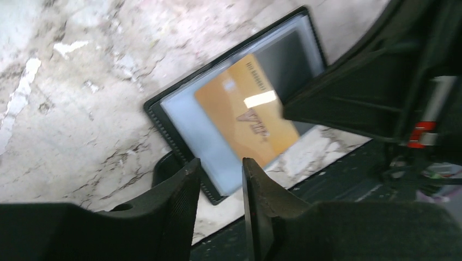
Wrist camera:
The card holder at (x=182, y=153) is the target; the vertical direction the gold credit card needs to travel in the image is down.
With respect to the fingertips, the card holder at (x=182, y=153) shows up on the left side of the frame.
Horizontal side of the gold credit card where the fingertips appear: left
